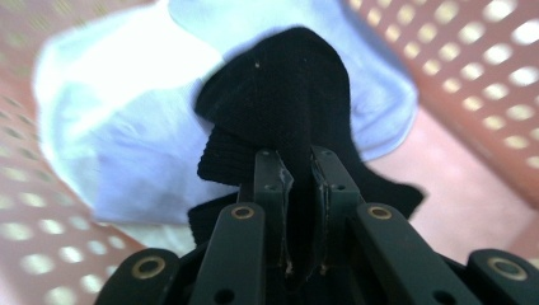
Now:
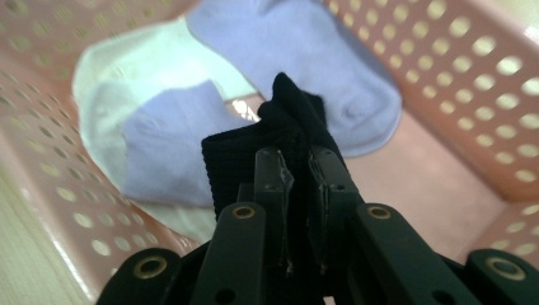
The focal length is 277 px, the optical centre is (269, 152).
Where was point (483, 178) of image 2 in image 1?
[510, 183]
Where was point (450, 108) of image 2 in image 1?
[475, 104]
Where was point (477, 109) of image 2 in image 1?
[511, 107]
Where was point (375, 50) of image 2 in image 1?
[388, 36]
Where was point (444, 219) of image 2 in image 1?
[465, 230]
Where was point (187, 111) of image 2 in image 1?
[170, 113]
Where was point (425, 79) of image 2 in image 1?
[447, 71]
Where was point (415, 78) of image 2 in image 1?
[434, 69]
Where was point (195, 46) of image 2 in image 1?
[177, 35]
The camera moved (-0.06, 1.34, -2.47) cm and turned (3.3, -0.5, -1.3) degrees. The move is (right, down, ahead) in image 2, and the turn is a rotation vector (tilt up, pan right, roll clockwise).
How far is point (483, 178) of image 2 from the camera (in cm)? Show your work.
Same point in image 1: (510, 183)
Lens distortion: small
Corrected for the turn = (510, 183) rotated by (-3.3, 0.5, 1.3) degrees = (515, 205)
Shift in x = 515 - 483 = 32 px
Pixels from centre = 515 - 269 = 246 px
Depth = (focal length * move right - pixels from centre * move ahead) / shift = (277 * (-0.06) - 246 * (-2.47)) / 32 = (-16.62 - (-607.62)) / 32 = 591 / 32 = 18.5 cm
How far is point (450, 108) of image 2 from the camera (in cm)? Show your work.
Same point in image 1: (475, 104)
Lens distortion: small
Corrected for the turn = (475, 104) rotated by (-3.3, 0.5, 1.3) degrees = (478, 125)
Shift in x = 478 - 450 = 28 px
Pixels from centre = 478 - 269 = 209 px
Depth = (focal length * move right - pixels from centre * move ahead) / shift = (277 * (-0.06) - 209 * (-2.47)) / 28 = (-16.62 - (-516.23)) / 28 = 499.61 / 28 = 17.8 cm
